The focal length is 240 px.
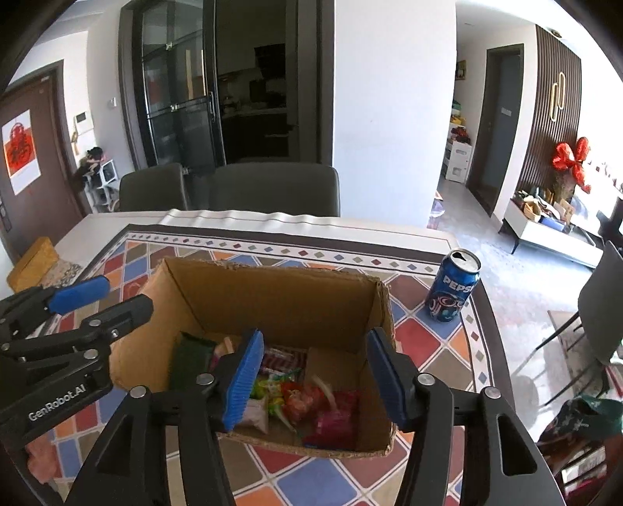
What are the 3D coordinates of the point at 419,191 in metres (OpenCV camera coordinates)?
(0.586, -0.432, 1.212)

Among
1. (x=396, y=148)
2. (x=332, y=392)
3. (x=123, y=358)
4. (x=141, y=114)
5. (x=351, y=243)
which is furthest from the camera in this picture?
(x=141, y=114)

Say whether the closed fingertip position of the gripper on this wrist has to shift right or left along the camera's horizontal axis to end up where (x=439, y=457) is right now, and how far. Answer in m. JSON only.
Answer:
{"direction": "right", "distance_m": 0.031}

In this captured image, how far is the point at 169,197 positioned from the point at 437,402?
918mm

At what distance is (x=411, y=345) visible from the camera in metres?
0.316

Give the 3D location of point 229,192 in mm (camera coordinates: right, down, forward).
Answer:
(-238, -211, 617)

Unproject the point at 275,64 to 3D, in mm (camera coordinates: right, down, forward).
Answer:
(-542, -2787, 2360)

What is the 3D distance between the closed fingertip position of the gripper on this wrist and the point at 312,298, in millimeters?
104

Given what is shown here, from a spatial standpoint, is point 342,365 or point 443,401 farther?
point 342,365

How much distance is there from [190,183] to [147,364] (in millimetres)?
1761

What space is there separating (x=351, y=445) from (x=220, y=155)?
1624 mm

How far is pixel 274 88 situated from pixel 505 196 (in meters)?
3.182

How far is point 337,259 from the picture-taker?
0.465 metres

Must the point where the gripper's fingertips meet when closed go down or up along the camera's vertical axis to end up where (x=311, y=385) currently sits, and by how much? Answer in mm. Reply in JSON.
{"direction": "down", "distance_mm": 104}

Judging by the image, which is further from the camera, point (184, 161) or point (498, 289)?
point (184, 161)

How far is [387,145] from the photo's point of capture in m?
1.081

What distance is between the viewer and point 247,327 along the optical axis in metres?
0.291

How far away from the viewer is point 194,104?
3.802ft

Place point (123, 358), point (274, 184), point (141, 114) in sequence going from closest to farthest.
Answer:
1. point (123, 358)
2. point (274, 184)
3. point (141, 114)

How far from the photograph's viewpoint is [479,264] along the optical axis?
11.12 inches

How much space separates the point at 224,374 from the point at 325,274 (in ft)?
0.477

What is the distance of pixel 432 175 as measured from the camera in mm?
1129

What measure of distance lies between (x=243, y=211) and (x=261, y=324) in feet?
1.343

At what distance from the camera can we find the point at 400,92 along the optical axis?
87.6 centimetres

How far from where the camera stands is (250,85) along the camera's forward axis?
2.634 metres

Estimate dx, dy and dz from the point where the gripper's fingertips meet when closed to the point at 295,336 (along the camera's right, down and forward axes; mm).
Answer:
(-25, 47, 159)

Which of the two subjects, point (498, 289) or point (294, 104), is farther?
point (498, 289)
